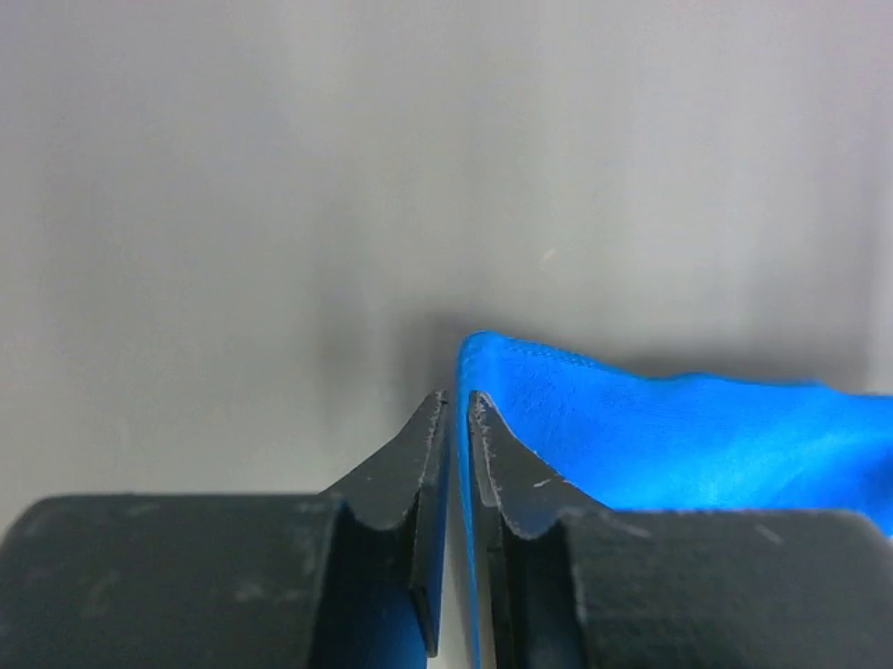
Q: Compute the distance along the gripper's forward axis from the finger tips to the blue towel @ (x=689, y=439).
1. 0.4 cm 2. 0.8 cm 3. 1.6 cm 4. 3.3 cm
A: 4.
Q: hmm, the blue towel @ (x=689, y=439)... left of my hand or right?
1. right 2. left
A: 1.
